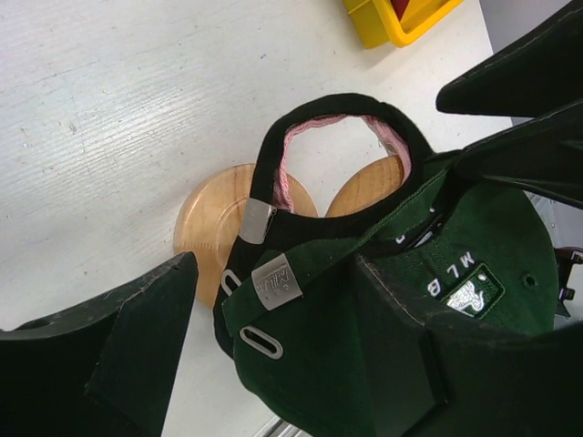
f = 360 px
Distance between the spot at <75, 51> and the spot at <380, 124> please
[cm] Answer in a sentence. That's roughly 25.3 centimetres.
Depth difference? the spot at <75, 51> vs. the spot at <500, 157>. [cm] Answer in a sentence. My estimate is 14.5 centimetres.
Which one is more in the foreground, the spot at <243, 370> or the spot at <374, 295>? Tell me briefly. Looks like the spot at <374, 295>.
